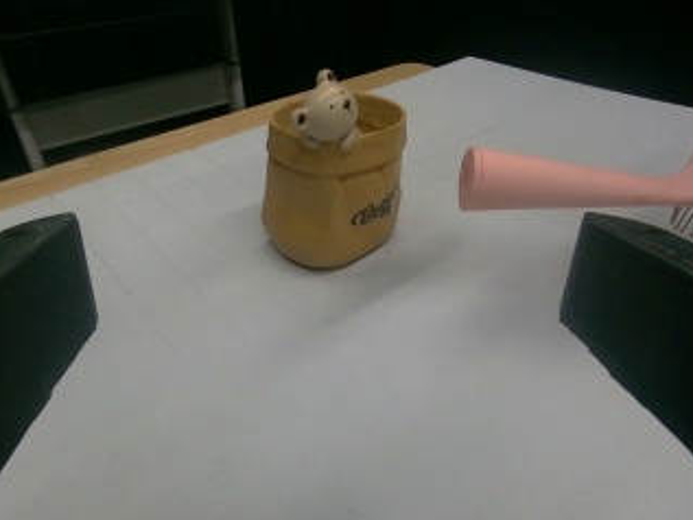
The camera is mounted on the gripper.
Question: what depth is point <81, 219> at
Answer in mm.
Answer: 314 mm or so.

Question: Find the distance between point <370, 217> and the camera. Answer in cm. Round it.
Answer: Around 26 cm.

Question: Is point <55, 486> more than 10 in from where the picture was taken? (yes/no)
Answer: No.

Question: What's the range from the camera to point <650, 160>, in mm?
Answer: The camera is 396 mm from point <650, 160>.

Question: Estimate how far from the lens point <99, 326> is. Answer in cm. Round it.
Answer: 23 cm or so.

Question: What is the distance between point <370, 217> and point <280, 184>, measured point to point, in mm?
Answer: Close to 52 mm.

